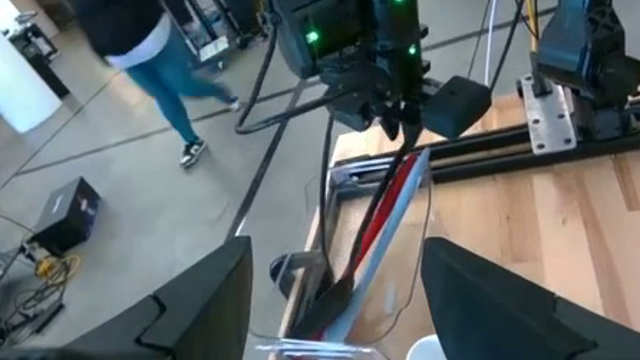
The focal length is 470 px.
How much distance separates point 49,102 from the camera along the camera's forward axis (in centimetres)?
545.4

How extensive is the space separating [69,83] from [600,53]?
6854 mm

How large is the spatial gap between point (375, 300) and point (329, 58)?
0.307m

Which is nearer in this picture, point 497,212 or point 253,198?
point 497,212

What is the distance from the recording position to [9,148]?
5.330m

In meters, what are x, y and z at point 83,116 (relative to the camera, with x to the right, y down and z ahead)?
(-2.677, -0.716, 5.105)

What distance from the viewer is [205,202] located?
2726mm

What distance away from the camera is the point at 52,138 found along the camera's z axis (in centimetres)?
501.8

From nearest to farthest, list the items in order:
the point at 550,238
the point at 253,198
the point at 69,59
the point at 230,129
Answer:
the point at 550,238 < the point at 253,198 < the point at 230,129 < the point at 69,59

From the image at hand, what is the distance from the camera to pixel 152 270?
7.989 ft

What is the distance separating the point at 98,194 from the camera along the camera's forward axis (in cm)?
344.5

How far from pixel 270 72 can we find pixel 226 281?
383.0cm

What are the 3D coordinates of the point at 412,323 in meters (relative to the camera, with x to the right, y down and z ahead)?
(0.102, 0.159, 0.523)

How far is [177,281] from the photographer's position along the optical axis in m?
0.079

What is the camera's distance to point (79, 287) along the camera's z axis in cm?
261.4

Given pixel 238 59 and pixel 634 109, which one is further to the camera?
pixel 238 59

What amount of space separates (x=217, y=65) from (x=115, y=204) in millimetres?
1831

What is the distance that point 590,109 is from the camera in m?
0.564

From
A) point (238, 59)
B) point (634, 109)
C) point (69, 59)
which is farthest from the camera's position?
point (69, 59)

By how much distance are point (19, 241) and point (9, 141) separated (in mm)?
3007

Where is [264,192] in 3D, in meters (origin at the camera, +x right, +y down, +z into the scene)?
(-0.306, 0.070, 2.539)

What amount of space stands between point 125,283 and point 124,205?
851 mm
